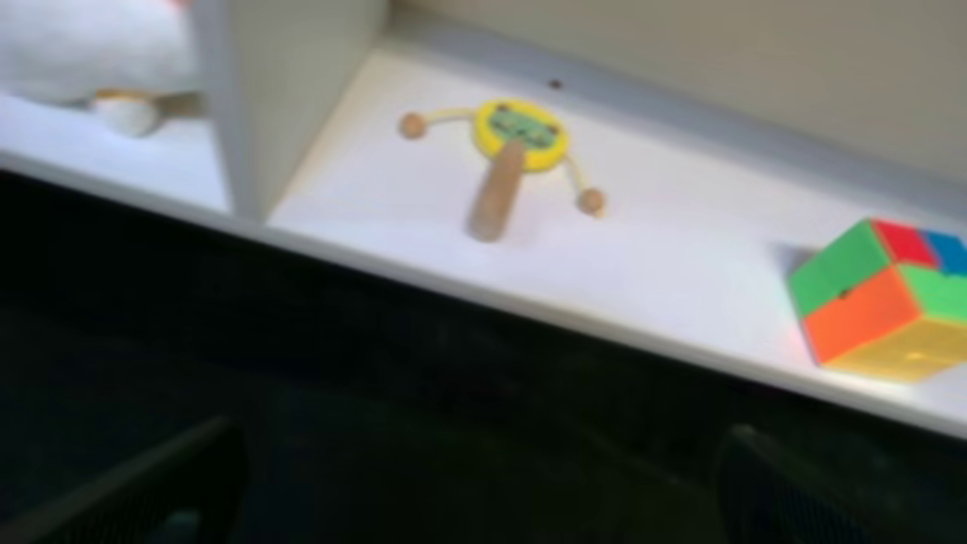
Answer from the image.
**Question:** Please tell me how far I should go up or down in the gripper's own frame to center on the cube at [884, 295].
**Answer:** 2.6 cm down

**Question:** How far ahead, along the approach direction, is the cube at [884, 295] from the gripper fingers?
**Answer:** 10.1 cm

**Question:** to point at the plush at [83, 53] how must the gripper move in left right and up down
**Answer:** 14.5 cm to the left and 6.1 cm up

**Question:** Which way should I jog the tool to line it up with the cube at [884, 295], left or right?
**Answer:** right

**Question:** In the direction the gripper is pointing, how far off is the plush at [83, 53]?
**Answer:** 11.8 cm

